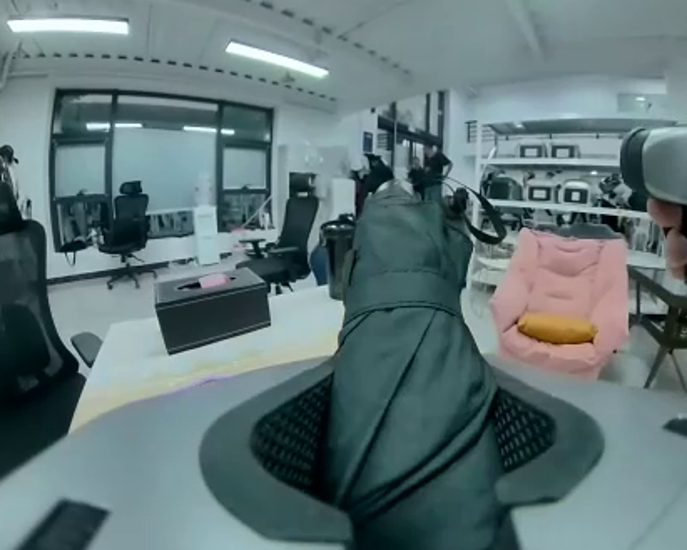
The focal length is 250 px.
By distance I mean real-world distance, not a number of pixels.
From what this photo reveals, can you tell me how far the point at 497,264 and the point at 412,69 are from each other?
302.6 centimetres

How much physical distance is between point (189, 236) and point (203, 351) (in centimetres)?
390.8

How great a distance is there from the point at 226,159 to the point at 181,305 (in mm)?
4336

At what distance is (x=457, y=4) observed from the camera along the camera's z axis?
1.341m

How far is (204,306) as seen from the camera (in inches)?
17.65

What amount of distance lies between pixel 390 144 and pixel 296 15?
4.396m

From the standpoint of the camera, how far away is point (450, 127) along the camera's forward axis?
6.282 metres

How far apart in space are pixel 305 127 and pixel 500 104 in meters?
5.786

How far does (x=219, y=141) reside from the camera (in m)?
3.739

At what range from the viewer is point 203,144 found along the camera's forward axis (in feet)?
11.786

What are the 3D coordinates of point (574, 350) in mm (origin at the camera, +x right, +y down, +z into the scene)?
(930, 365, 788)

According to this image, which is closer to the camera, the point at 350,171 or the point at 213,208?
the point at 213,208

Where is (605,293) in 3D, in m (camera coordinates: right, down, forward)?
(1.243, 0.152, 0.834)

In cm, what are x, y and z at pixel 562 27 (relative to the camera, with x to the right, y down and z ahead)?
(204.1, -240.9, 113.8)

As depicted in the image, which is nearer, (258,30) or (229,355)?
(229,355)

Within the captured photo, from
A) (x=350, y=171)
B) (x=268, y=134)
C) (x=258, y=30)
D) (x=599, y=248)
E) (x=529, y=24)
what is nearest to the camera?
(x=599, y=248)

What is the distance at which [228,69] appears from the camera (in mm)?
3035

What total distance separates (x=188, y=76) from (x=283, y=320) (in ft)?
14.385

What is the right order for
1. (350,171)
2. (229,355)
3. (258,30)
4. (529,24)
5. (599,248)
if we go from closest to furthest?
(229,355)
(599,248)
(529,24)
(258,30)
(350,171)

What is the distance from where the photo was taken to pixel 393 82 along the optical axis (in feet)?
10.187

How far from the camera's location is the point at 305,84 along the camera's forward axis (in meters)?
3.623

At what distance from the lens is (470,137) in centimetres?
660.6
